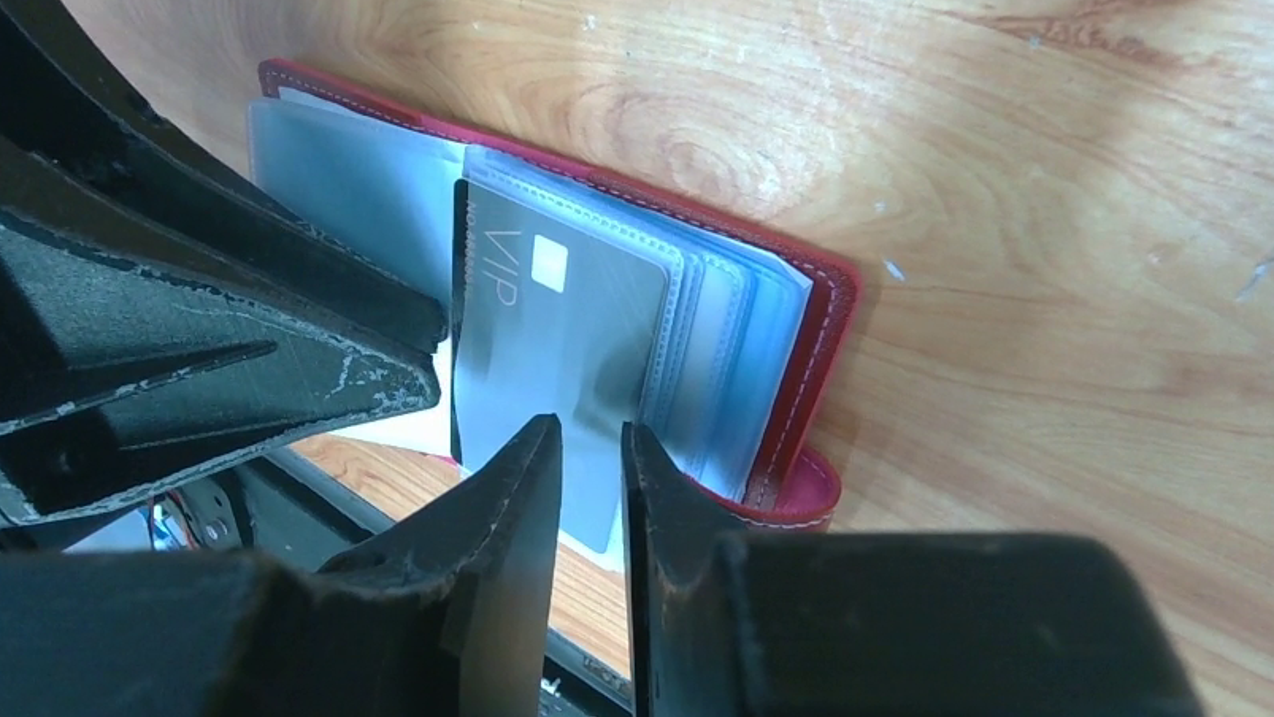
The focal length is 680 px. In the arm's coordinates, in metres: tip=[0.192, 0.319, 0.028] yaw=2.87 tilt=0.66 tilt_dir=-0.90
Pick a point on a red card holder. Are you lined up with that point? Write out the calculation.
Red card holder: pixel (794, 487)
Going straight down, the gripper lands at: (608, 415)
Error right in the picture ≈ 0.043 m
Error up in the picture ≈ -0.005 m
Picture right, in the arm's axes = (cos(yaw), sin(yaw)) = (cos(2.87), sin(2.87)) = (-0.963, 0.268)
Picture up, in the arm's axes = (-sin(yaw), cos(yaw)) = (-0.268, -0.963)
Move = error right * picture right + error up * picture up = 0.043 * (-0.963, 0.268) + (-0.005) * (-0.268, -0.963) = (-0.040, 0.016) m
Target = tip + move = (0.192, 0.319) + (-0.040, 0.016) = (0.152, 0.335) m
Distance to move = sqrt((-0.040)^2 + 0.016^2) = 0.043 m
Lined up (within 0.02 m)? 0.043 >= 0.02, so no
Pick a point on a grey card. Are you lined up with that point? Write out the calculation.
Grey card: pixel (560, 302)
Going straight down, the gripper lands at: (608, 415)
Error right in the picture ≈ -0.011 m
Error up in the picture ≈ 0.026 m
Picture right, in the arm's axes = (cos(yaw), sin(yaw)) = (cos(2.87), sin(2.87)) = (-0.963, 0.268)
Picture up, in the arm's axes = (-sin(yaw), cos(yaw)) = (-0.268, -0.963)
Move = error right * picture right + error up * picture up = -0.011 * (-0.963, 0.268) + 0.026 * (-0.268, -0.963) = (0.004, -0.028) m
Target = tip + move = (0.192, 0.319) + (0.004, -0.028) = (0.196, 0.291) m
Distance to move = sqrt(0.004^2 + (-0.028)^2) = 0.028 m
Lined up (within 0.02 m)? 0.028 >= 0.02, so no
